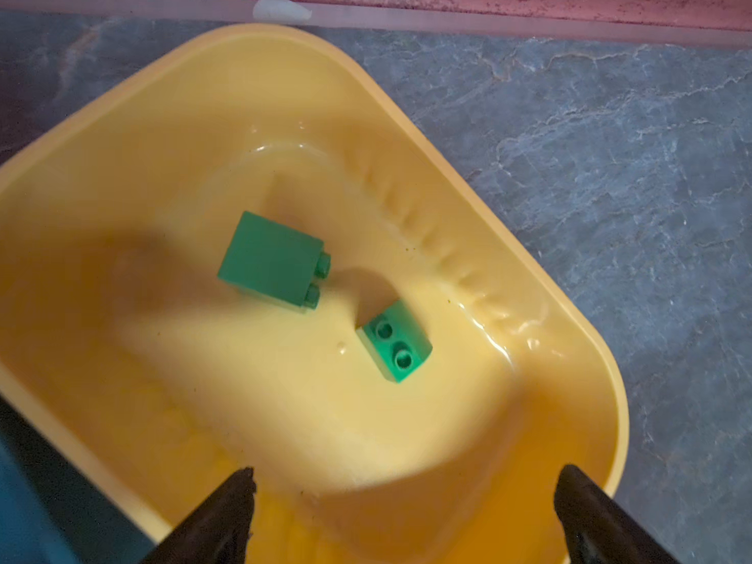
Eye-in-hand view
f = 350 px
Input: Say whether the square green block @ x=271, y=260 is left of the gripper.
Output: yep
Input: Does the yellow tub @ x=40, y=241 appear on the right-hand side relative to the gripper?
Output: nope
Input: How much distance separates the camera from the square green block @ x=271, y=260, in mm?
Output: 157 millimeters
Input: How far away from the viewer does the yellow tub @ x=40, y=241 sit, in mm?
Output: 127 millimeters
